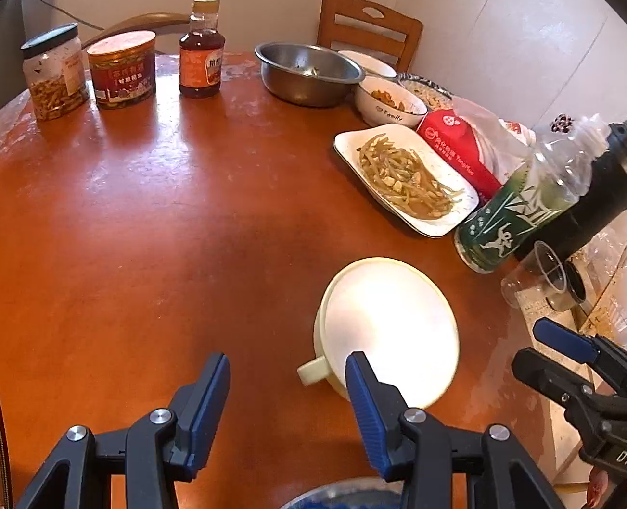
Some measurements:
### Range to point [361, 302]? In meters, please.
0.195 meters

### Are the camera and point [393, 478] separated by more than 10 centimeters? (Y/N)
N

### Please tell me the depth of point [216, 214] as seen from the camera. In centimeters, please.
25.9 centimeters

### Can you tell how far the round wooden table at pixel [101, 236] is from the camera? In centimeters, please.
21.5 centimeters

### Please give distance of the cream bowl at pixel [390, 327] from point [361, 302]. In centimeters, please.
2.7 centimeters

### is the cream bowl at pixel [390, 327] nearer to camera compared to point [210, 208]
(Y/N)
Y

